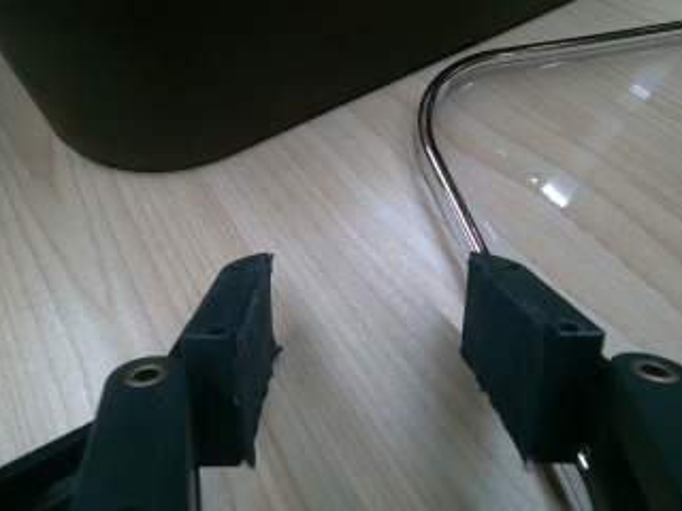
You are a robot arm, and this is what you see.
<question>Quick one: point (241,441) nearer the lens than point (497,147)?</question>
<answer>Yes</answer>
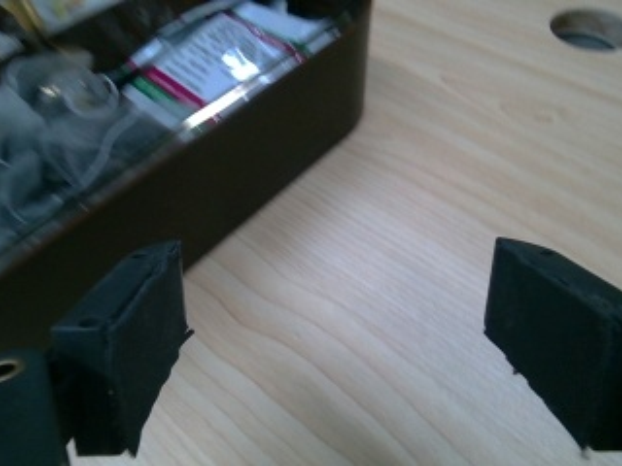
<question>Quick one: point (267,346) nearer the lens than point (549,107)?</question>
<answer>Yes</answer>
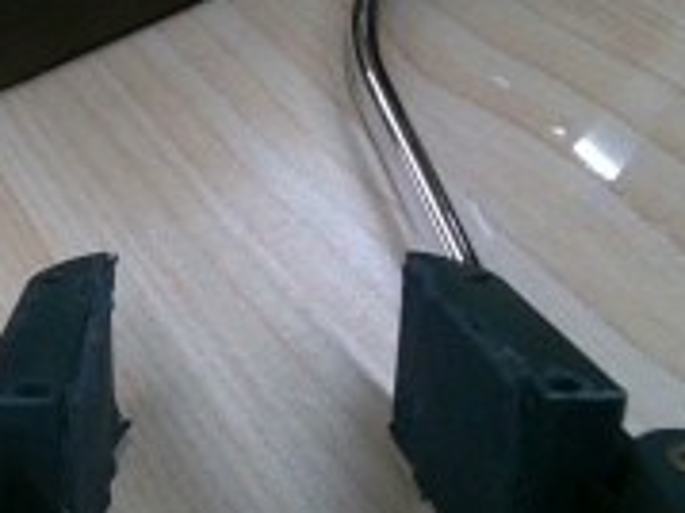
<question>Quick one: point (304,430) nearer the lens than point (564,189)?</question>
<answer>Yes</answer>
